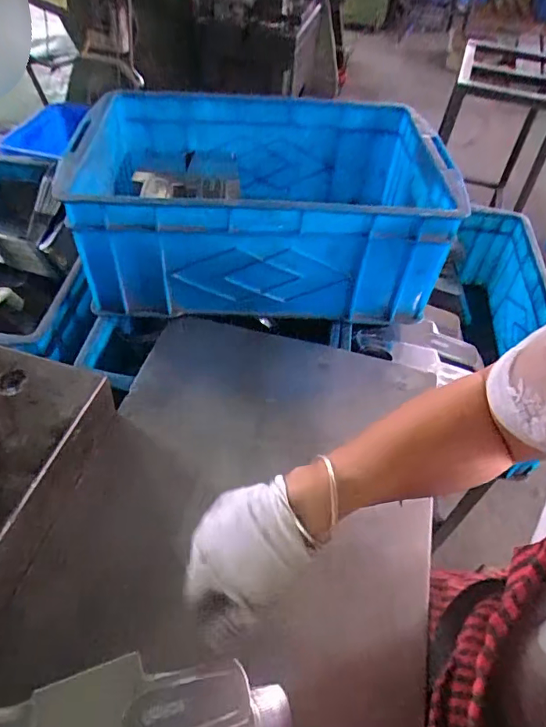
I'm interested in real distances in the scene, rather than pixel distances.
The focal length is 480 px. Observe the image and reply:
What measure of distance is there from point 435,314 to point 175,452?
46.4 cm

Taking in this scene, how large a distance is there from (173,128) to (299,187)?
21.6 cm

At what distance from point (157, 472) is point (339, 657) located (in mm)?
235

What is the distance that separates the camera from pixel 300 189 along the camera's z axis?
800mm

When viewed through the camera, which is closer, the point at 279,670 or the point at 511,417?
the point at 511,417

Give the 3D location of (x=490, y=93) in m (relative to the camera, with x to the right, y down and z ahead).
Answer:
(0.695, -0.865, 1.542)

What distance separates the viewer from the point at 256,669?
37.9cm

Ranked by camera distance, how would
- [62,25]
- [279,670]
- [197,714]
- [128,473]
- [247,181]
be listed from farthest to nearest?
1. [62,25]
2. [247,181]
3. [128,473]
4. [279,670]
5. [197,714]

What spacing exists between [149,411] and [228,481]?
4.55 inches

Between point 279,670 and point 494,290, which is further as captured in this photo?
point 494,290

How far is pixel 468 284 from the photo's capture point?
3.099 ft

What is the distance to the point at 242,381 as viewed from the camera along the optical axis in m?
0.565

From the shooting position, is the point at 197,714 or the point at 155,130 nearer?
the point at 197,714

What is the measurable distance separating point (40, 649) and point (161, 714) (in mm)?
154

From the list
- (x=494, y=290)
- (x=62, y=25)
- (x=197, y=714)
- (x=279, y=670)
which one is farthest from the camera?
(x=62, y=25)

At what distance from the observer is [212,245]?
1.801ft

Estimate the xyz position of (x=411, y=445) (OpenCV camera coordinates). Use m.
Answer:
(0.101, 0.059, 0.350)

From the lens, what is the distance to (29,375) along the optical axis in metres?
0.472

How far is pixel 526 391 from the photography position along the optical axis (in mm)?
313

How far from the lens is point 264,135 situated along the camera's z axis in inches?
29.26

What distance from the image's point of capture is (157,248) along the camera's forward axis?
0.549m

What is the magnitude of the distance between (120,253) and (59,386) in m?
0.174

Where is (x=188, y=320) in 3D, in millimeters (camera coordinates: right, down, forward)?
(-110, -55, 622)
